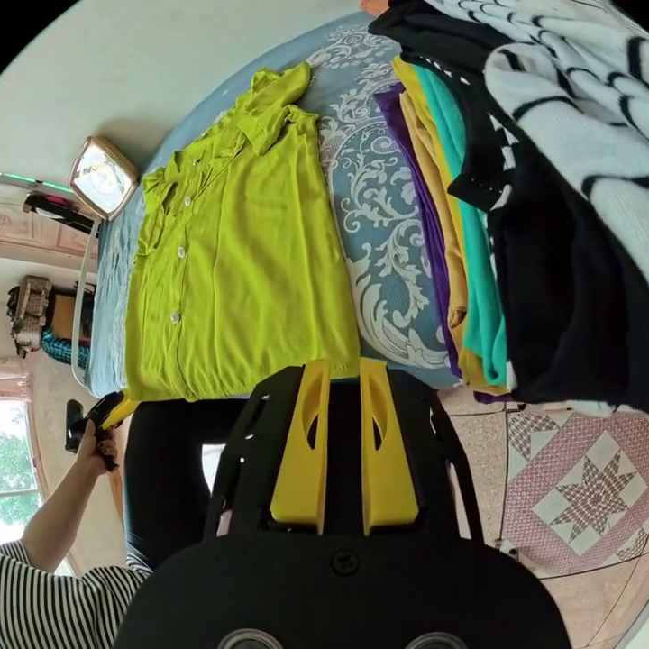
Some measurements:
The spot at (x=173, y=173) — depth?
It's about 69.0 centimetres away.
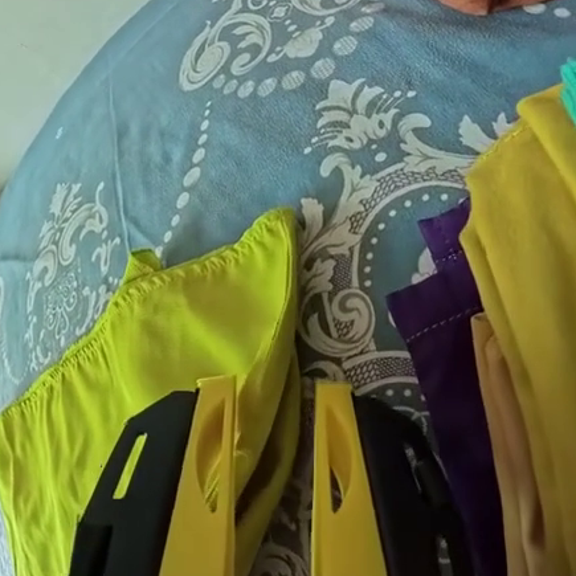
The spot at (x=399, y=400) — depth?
It's about 19.3 centimetres away.
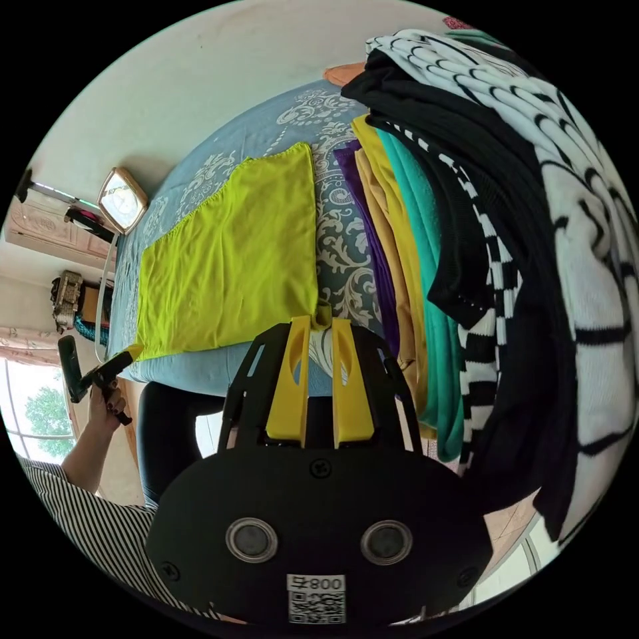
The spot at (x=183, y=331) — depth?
It's about 33.4 centimetres away.
